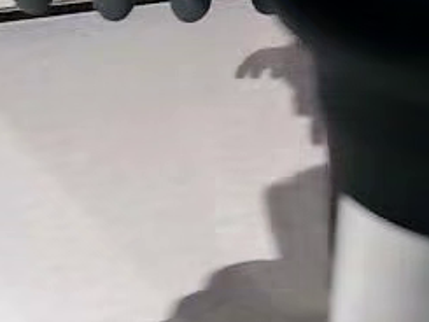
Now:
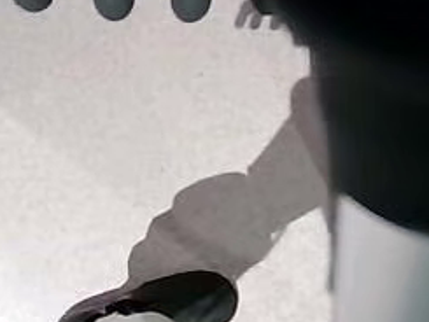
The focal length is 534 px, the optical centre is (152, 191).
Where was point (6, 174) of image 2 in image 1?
[31, 232]
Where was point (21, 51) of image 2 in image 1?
[69, 109]
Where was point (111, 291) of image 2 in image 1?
out of view
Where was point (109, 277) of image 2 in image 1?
out of view
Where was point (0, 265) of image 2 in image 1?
out of view
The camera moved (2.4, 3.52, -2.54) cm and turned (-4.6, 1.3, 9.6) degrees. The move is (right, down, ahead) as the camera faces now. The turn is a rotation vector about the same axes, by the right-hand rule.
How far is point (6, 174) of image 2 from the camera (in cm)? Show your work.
In image 1: (31, 232)
Lens distortion: small
With the camera's turn undone = (31, 232) rotated by (4.6, -1.3, -9.6) degrees = (24, 210)
Parallax in y = 210 - 174 = 36 px
Pixels from centre = 210 - 191 = 19 px
Depth = (focal length · move down - pixels from centre · move ahead) / parallax = (534 · 3.52 - 19 · (-2.54)) / 36 = (1879.68 - (-48.26)) / 36 = 1927.94 / 36 = 53.6 cm
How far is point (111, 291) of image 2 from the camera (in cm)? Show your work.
In image 1: out of view, so can't triangulate
Depth ≈ 50.8 cm
